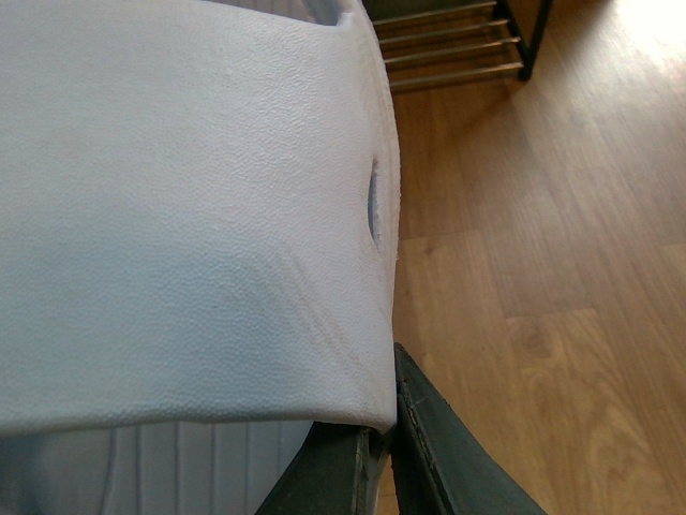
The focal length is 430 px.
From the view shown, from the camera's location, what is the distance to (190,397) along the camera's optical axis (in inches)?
2.19

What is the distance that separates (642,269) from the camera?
1.740 feet

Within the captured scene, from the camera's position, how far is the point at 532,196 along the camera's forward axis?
1.982ft

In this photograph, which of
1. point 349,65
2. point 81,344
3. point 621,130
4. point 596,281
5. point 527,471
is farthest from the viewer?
point 621,130

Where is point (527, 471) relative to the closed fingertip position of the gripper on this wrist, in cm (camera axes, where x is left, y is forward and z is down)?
(-18.1, 33.3, 19.2)

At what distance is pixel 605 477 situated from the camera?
16.62 inches

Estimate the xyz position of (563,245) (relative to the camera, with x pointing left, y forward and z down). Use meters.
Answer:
(-0.290, 0.561, -0.023)

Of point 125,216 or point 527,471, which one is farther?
point 527,471

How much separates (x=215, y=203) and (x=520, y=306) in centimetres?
52.5

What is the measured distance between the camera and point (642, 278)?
0.525m

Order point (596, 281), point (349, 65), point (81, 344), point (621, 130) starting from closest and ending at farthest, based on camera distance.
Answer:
point (81, 344), point (349, 65), point (596, 281), point (621, 130)

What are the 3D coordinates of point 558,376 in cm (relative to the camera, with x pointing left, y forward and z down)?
(-24.3, 47.8, 12.8)

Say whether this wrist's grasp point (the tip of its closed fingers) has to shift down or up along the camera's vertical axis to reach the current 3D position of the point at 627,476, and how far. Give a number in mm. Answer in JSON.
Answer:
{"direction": "down", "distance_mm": 191}

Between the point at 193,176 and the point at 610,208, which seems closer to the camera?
the point at 193,176

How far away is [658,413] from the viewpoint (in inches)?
17.56

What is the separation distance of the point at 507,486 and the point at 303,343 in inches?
1.40

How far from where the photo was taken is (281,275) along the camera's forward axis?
6.2cm

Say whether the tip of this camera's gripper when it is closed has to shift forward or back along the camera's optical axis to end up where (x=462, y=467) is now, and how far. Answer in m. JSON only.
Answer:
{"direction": "back", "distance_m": 0.037}

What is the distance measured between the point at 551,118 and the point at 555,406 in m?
0.450

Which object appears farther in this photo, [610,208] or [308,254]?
[610,208]

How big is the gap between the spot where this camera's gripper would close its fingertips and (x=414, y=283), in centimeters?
46.5

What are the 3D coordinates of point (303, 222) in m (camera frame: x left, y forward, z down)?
(0.006, 0.066, -0.006)

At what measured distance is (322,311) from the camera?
6.5 cm

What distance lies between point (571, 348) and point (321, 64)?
1.682 ft

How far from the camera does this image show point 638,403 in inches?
17.84

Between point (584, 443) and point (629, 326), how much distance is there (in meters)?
0.152

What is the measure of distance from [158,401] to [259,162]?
37mm
